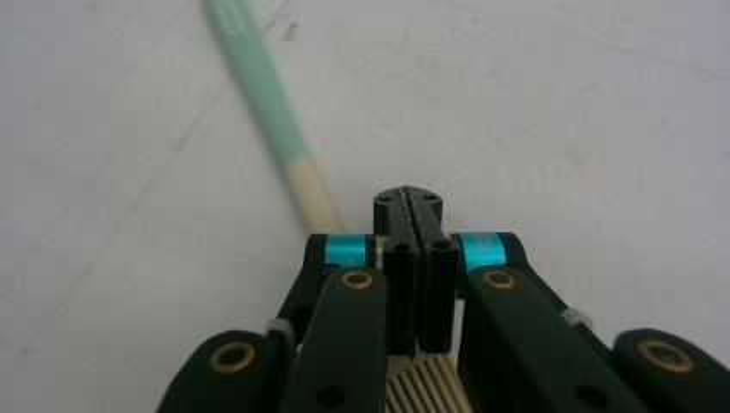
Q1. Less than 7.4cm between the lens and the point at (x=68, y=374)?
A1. nope

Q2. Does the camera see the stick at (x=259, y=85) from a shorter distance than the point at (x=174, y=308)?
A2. nope

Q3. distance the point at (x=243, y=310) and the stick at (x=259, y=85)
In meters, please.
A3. 0.082m

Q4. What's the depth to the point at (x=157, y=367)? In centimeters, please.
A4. 9.9cm

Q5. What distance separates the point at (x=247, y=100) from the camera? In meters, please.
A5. 0.137m

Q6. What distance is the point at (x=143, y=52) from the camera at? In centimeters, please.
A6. 14.8cm

